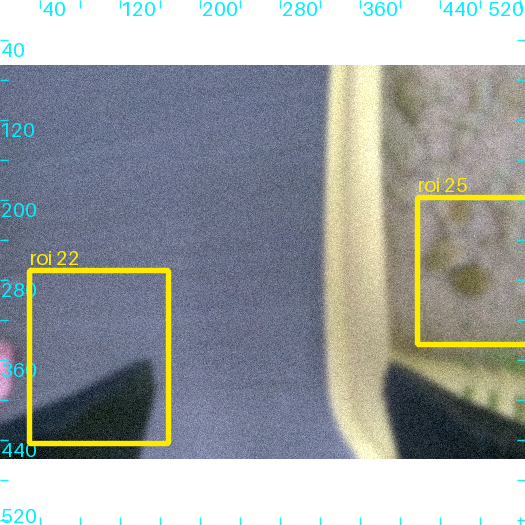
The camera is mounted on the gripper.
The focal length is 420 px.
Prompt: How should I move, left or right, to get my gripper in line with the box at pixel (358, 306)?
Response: Right

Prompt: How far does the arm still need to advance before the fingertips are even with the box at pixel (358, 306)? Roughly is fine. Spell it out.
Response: Fifty-six millimetres

